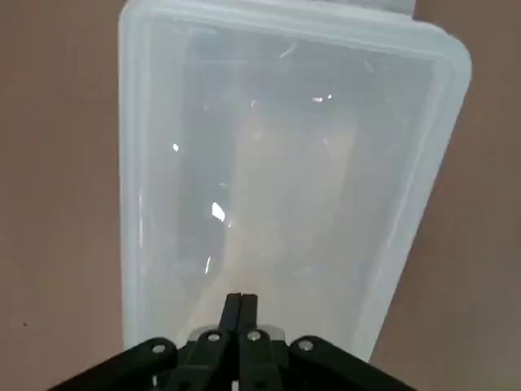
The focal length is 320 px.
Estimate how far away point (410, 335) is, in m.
0.331
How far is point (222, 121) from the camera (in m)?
0.250
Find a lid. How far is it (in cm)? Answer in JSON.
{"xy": [286, 128], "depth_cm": 25.1}
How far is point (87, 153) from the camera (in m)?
0.281
